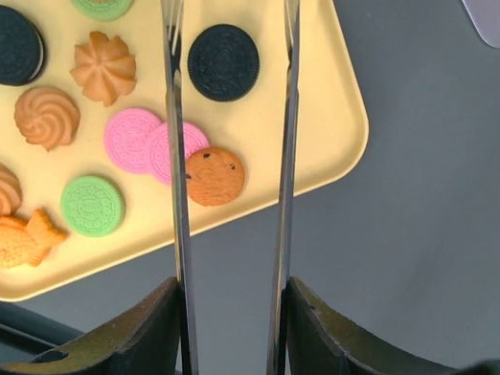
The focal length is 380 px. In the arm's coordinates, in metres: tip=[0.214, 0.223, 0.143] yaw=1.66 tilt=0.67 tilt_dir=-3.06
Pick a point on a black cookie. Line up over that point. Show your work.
Black cookie: at (224, 62)
Spot straight below the gripper: (234, 224)
Offset right in the image ≈ -0.006 m
Offset up in the image ≈ 0.107 m
Image right, in the arm's axes = (cos(yaw), sin(yaw)) = (cos(1.66), sin(1.66)) = (-0.089, 0.996)
Image up, in the arm's axes = (-sin(yaw), cos(yaw)) = (-0.996, -0.089)
Move = offset right · image right + offset up · image up = -0.006 · (-0.089, 0.996) + 0.107 · (-0.996, -0.089) = (-0.106, -0.015) m
Goal = tip + move = (0.214, 0.223) + (-0.106, -0.015) = (0.108, 0.208) m
Distance to move = √((-0.106)² + (-0.015)²) = 0.107 m
Lined up to begin with (within 0.02 m)? 0.107 ≥ 0.02, so no
